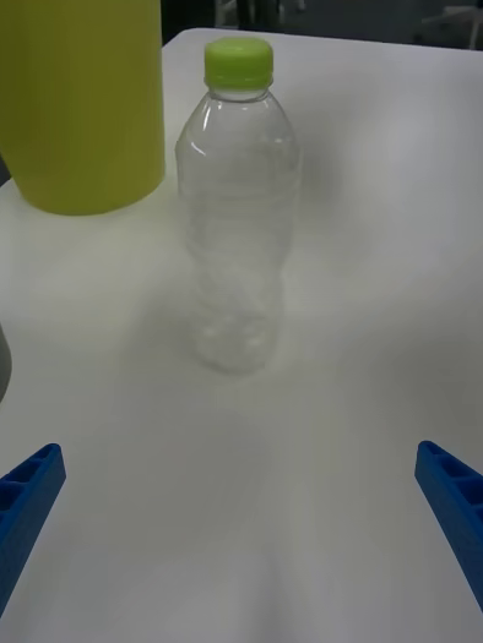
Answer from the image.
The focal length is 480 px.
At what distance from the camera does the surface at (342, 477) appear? About 0.288 m from the camera.
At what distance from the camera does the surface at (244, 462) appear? About 0.295 m from the camera.
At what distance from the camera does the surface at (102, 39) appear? About 0.367 m from the camera.
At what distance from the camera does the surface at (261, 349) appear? About 0.355 m from the camera.
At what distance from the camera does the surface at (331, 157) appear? About 0.550 m from the camera.
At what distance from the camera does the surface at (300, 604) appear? About 0.242 m from the camera.
